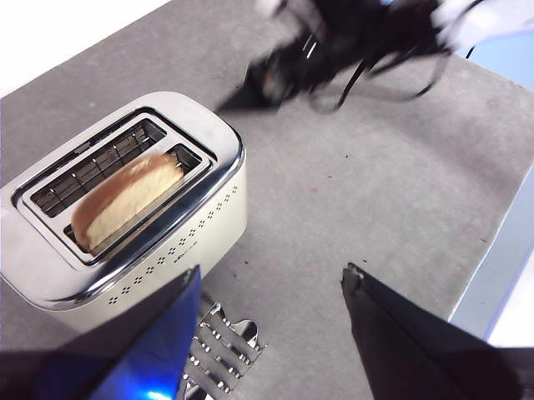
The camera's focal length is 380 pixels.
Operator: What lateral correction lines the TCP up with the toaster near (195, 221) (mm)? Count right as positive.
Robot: -77
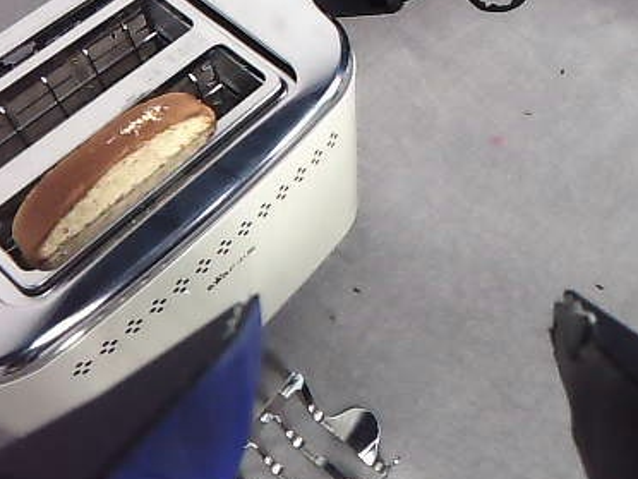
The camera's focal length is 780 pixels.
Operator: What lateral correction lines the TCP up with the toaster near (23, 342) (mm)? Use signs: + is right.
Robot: -159
